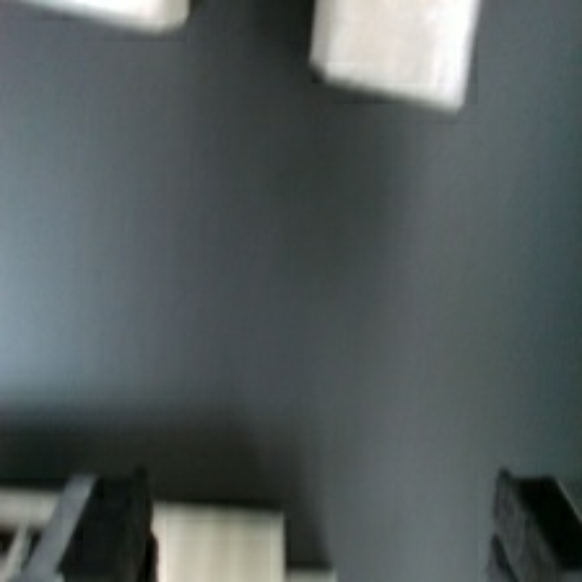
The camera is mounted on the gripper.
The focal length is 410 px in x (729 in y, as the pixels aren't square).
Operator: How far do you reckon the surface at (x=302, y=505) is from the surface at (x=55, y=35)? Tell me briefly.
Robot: roughly 11.2 centimetres
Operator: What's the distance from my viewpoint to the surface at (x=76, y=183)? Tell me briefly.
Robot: It's about 11.9 centimetres away.
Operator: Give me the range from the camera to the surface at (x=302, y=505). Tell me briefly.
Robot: The camera is 14.7 centimetres from the surface at (x=302, y=505).
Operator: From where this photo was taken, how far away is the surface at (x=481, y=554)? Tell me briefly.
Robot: That's 16.1 centimetres.
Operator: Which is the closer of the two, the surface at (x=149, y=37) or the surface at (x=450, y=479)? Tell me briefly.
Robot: The surface at (x=149, y=37) is closer to the camera.
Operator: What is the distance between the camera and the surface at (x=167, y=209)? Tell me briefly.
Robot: That's 12.1 centimetres.
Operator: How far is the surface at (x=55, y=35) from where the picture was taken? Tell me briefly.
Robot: About 11.1 centimetres.
